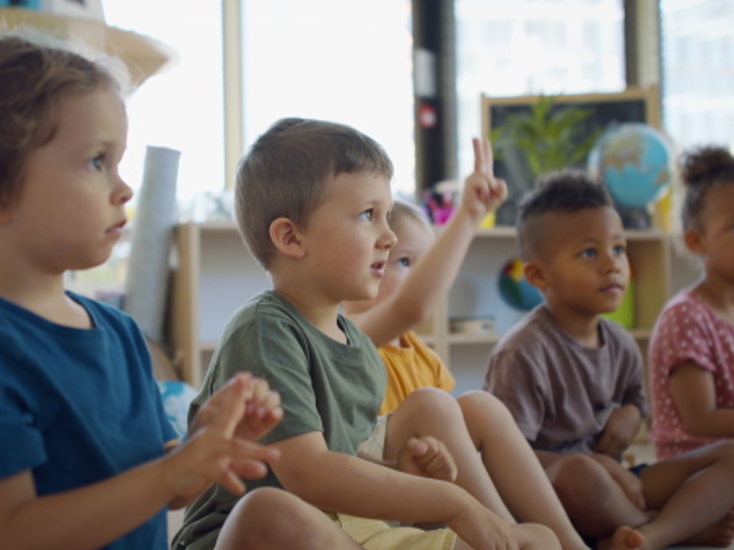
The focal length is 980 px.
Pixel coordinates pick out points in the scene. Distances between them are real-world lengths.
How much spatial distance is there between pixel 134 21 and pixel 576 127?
5.49 feet

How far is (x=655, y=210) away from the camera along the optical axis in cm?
348

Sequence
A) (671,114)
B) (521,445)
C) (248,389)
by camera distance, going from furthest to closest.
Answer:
1. (671,114)
2. (521,445)
3. (248,389)

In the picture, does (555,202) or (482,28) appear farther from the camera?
(482,28)

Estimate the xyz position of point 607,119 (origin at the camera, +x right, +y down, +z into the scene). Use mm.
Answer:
(845, -545, 3424)

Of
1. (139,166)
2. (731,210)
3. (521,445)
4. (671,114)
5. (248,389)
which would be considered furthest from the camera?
(671,114)

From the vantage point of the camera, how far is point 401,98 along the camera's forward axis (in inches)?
156

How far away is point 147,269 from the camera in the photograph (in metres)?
2.86

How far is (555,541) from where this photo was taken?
1159mm

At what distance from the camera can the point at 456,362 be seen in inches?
134

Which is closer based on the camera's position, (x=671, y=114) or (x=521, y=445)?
(x=521, y=445)

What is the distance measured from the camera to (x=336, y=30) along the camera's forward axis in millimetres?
3929

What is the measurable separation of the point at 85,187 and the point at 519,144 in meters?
2.62

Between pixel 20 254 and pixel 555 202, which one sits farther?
pixel 555 202

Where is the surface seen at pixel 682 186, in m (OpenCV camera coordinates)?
(0.70, -0.20, 2.16)

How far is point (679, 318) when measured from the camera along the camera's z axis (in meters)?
1.89

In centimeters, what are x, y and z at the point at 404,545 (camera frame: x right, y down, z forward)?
(4, 29, 105)

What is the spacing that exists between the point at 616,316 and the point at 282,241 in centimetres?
240

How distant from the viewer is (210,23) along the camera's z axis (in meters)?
3.74

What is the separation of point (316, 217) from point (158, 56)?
1.04 m

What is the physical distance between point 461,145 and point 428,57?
39 centimetres

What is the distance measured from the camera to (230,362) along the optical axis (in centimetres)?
103

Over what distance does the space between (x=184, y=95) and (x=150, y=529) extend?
2957 millimetres
